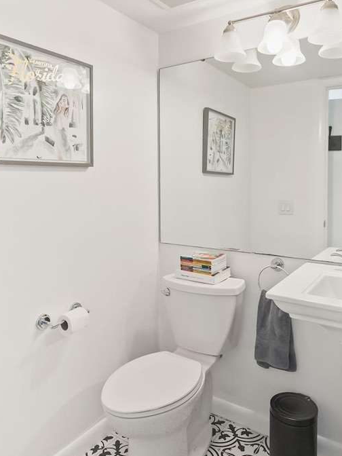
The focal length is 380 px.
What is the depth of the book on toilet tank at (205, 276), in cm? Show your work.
Opposite edges: (175, 277), (230, 274)
Physical size ≈ 29.9 cm
Size in the image = √((230 − 175)² + (277 − 274)²) = 55 px
Distance = focal length × physical size / size in the image = 380 × 29.9 / 55 = 206.6 cm
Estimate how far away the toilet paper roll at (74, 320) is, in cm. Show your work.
Opposite edges: (62, 332), (86, 308)
Physical size ≈ 14.9 cm
Size in the image = √((86 − 62)² + (332 − 308)²) = 34 px
Distance = focal length × physical size / size in the image = 380 × 14.9 / 34 = 166.5 cm
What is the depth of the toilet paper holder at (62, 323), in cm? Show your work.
Opposite edges: (36, 329), (89, 311)
Physical size ≈ 24.5 cm
Size in the image = √((89 − 36)² + (329 − 311)²) = 56 px
Distance = focal length × physical size / size in the image = 380 × 24.5 / 56 = 166.2 cm
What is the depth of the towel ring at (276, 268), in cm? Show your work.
Opposite edges: (257, 281), (284, 263)
Physical size ≈ 16.8 cm
Size in the image = √((284 − 257)² + (281 − 263)²) = 32 px
Distance = focal length × physical size / size in the image = 380 × 16.8 / 32 = 199.5 cm
